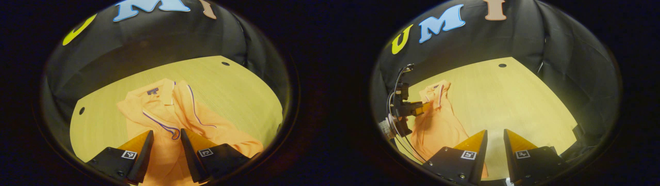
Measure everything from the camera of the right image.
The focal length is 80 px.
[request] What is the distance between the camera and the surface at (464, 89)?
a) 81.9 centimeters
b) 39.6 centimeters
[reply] b
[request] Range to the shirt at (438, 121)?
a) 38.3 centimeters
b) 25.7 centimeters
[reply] b
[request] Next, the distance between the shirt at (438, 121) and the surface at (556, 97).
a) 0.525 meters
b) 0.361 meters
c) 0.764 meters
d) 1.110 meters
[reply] a
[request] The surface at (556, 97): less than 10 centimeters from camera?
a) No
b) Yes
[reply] a
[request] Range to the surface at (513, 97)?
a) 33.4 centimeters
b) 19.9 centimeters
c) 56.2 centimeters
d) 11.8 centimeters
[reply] a
